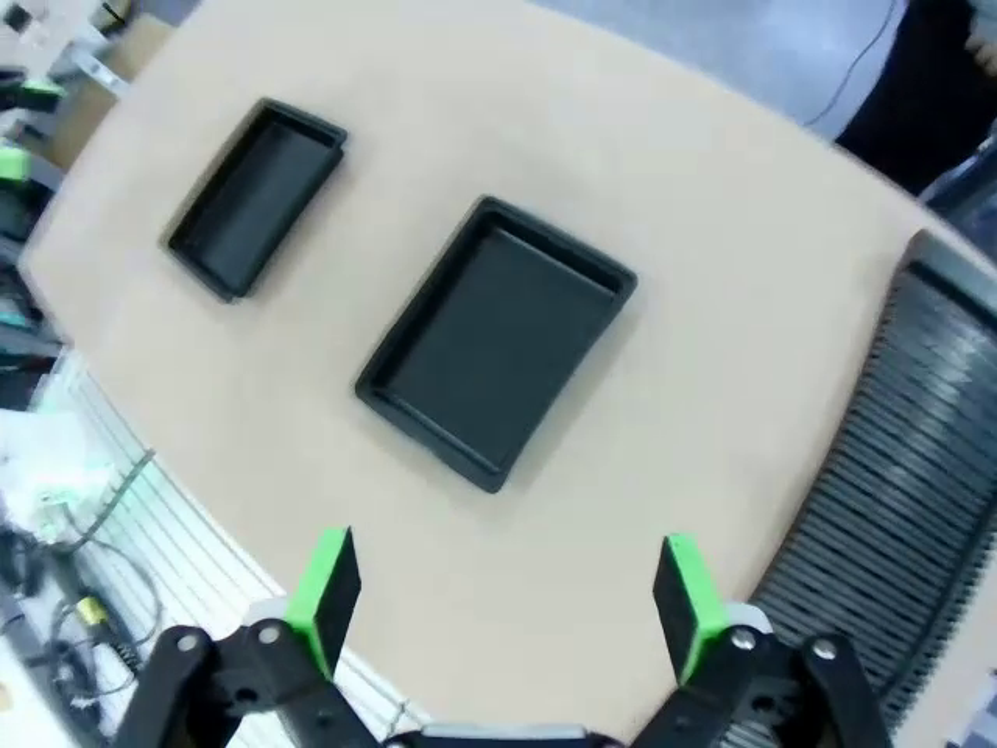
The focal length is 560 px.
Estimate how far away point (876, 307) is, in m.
0.377
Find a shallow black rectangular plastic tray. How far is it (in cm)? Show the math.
Pixel: (475, 359)
Edges: (422, 442), (563, 233)
Apparent size = √((563 − 422)² + (442 − 233)²) = 252 px
True size ≈ 18.7 cm
Distance = focal length × true size ÷ apparent size = 560 × 18.7 ÷ 252 = 41.6 cm
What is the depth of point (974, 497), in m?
0.316
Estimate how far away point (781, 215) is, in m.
0.404
